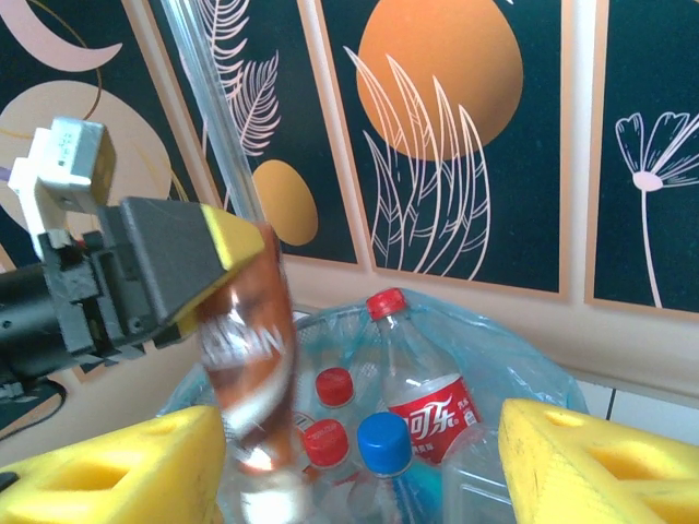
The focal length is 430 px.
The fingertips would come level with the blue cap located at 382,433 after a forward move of 4.2 in.
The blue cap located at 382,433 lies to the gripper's right.
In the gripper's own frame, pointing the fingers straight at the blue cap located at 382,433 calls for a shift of 0.6 in right and 4.7 in down.
